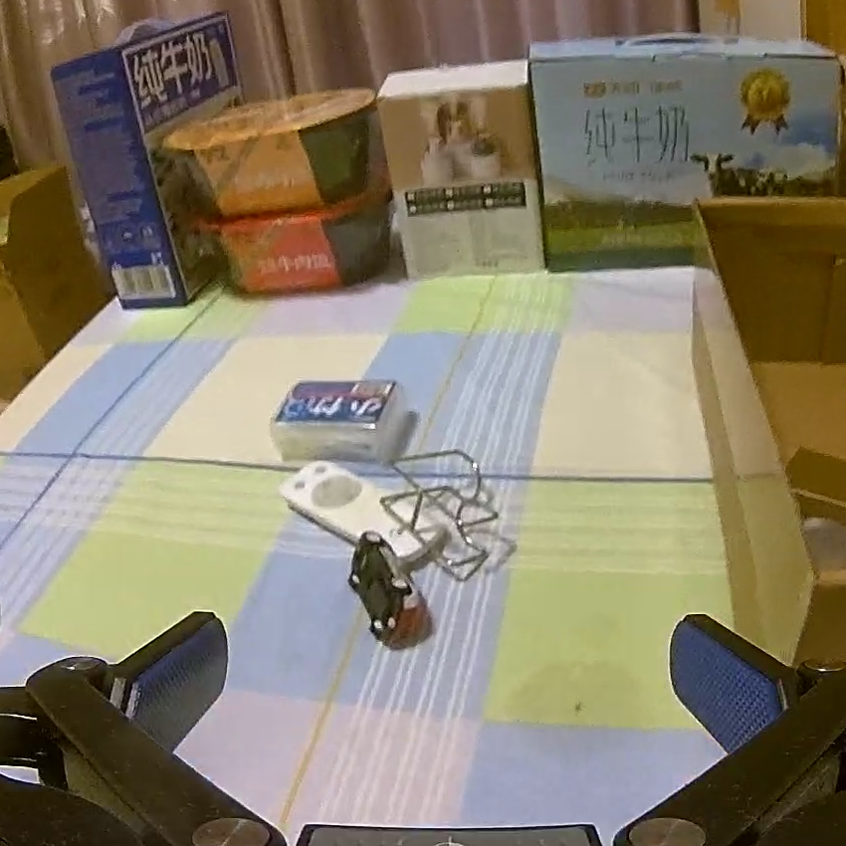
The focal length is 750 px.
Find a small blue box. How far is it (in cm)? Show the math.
Location: (340, 415)
Edge pixels: (341, 380), (341, 462)
Size in pixels = 462 - 380 = 82 px
True size: about 5.7 cm
Depth = focal length * true size / size in pixels = 750 * 5.7 / 82 = 52.1 cm
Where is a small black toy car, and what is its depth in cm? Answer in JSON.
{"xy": [387, 587], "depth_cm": 36.4}
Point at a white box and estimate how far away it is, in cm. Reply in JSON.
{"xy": [465, 179], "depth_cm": 62.4}
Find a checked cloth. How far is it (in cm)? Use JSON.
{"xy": [251, 582], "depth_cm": 41.1}
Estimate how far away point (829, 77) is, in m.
0.516
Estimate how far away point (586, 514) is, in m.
0.421
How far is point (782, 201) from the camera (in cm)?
43.3
